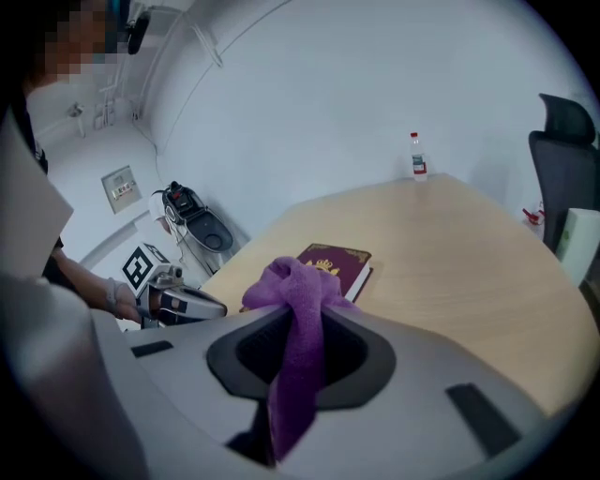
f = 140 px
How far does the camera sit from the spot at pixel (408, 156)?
61.3 cm
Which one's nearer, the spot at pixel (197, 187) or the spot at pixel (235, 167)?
the spot at pixel (235, 167)
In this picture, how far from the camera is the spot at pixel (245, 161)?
102.9 cm
